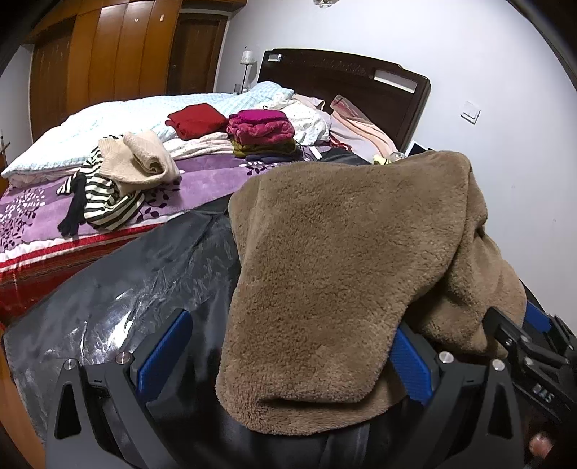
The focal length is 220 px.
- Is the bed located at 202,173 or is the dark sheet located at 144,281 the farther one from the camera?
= bed
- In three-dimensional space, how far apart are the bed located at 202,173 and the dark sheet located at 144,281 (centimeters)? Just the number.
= 65.3
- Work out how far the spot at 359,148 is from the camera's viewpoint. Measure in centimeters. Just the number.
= 95.9
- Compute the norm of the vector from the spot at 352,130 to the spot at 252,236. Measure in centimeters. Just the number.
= 116.2
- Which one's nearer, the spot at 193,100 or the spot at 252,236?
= spot at 252,236
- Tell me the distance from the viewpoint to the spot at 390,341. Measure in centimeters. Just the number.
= 8.5
